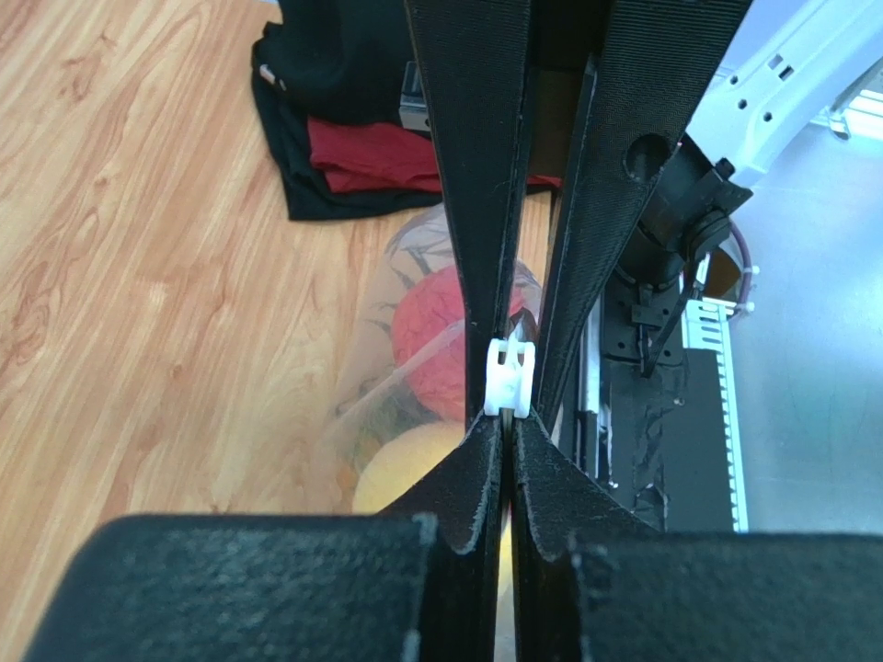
What's the depth of the slider in this frame? Tell me briefly. The estimated depth of the slider from the camera is 13.2 centimetres.
